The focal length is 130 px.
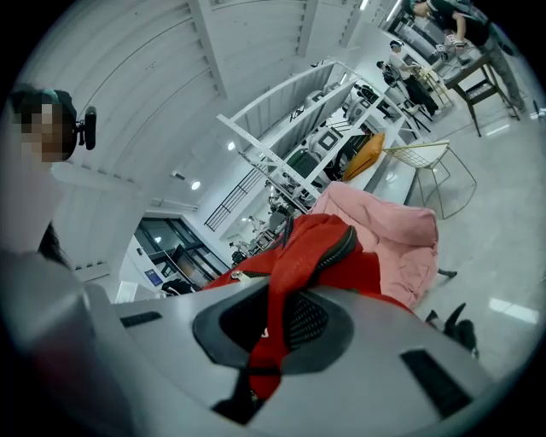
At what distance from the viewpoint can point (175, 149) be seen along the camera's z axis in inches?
54.67

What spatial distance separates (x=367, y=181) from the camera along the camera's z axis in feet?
3.07

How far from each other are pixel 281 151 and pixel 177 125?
1.41 metres

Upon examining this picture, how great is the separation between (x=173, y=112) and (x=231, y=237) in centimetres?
542.1

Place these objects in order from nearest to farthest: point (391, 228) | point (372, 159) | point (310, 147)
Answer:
point (391, 228) → point (372, 159) → point (310, 147)

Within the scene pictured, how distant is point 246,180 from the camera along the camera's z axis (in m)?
6.20

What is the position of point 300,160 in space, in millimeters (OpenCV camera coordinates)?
(213, -482, 1067)

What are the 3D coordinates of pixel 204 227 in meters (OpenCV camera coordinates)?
(-3.587, 0.621, 5.908)

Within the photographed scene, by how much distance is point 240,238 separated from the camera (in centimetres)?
578.0

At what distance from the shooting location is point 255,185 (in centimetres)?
622.2

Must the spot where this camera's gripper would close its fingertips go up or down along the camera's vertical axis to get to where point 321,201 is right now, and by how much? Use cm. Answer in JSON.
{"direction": "up", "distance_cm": 15.0}

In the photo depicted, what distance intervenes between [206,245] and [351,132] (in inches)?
252.67

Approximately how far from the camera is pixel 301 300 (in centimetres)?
7.7

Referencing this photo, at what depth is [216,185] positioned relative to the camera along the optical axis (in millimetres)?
6128

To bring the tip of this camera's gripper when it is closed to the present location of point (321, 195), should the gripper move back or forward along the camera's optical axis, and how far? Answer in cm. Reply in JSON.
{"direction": "forward", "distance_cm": 78.2}

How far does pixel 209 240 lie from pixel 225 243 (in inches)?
31.68

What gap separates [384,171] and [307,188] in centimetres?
161.5

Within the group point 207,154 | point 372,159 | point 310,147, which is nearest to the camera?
point 372,159

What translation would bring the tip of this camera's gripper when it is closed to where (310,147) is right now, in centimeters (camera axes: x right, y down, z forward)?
(33.7, -71.7, 105.0)

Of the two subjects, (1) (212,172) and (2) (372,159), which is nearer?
(2) (372,159)

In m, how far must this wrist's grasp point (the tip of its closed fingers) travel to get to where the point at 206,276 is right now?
4.13

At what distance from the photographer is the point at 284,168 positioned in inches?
35.52

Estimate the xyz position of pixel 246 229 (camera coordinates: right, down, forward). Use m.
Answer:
(-1.405, 0.658, 5.861)

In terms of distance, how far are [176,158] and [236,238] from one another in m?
4.75

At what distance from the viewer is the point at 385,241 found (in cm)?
58.8

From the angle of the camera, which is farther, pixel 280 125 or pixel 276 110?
pixel 280 125

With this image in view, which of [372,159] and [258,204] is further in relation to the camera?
[258,204]
